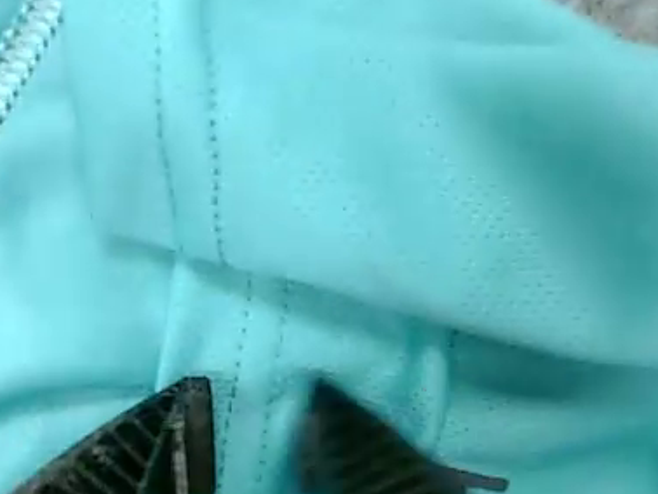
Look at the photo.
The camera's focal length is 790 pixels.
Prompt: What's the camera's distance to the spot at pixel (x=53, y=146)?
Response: about 0.128 m

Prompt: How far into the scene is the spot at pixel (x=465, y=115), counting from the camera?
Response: about 0.124 m

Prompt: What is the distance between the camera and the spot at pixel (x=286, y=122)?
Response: about 0.123 m

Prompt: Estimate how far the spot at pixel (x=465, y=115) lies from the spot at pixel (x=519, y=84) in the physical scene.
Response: about 0.009 m

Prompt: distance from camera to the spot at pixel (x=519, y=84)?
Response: about 0.124 m

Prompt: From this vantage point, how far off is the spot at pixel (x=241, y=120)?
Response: about 0.123 m

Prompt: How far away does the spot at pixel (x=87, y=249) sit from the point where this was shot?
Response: about 0.128 m

